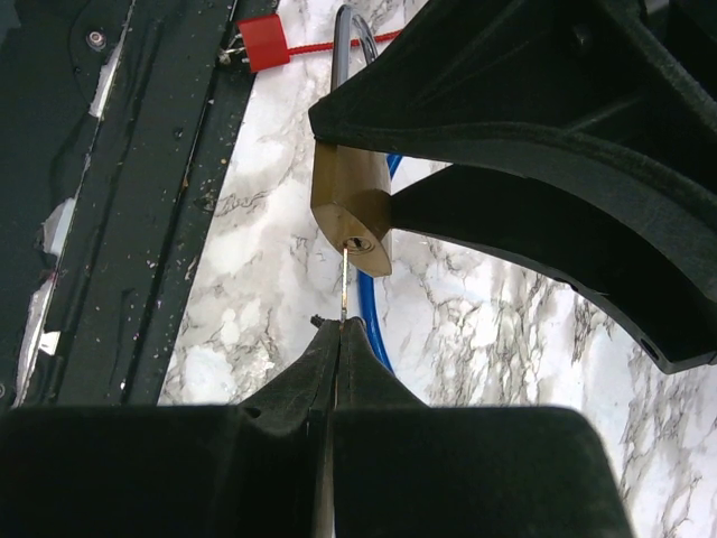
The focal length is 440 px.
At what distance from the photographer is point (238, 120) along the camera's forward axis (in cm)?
33.2

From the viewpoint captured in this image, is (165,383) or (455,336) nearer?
(165,383)

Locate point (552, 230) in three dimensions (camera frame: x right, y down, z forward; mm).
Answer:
(66, -14, 151)

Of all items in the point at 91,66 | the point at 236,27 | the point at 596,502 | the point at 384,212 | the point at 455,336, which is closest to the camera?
the point at 596,502

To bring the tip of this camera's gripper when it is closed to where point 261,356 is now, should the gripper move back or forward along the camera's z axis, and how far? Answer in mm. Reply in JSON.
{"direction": "forward", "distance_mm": 196}

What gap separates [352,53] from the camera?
342 mm

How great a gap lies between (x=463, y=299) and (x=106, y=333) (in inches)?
11.41

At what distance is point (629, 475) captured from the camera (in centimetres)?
49.1

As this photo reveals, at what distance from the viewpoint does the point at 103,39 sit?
29.3 centimetres

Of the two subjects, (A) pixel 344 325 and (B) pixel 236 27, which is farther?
(B) pixel 236 27

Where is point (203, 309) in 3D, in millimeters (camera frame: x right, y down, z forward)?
(-118, 29, 328)

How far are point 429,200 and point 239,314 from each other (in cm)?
20.9

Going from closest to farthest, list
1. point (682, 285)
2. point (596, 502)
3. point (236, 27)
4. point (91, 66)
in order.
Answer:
point (596, 502) → point (682, 285) → point (91, 66) → point (236, 27)

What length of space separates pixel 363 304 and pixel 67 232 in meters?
0.219

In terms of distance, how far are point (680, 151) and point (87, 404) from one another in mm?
358

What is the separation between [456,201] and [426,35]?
65 millimetres

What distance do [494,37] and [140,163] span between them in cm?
27.7

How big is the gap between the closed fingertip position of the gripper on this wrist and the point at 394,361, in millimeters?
245

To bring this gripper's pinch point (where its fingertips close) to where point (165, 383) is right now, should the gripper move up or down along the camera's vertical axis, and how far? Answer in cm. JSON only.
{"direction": "down", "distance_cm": 6.3}

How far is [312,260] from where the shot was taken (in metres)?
0.354

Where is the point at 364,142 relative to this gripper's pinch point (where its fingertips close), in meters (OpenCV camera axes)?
(0.007, -0.058, -0.019)

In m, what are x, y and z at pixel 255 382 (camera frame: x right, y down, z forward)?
(-0.083, 0.087, 0.344)

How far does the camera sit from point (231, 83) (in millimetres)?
329

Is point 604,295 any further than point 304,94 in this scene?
No

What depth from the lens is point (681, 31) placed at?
86mm

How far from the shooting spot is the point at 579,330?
45.4cm

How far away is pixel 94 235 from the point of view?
0.302 metres
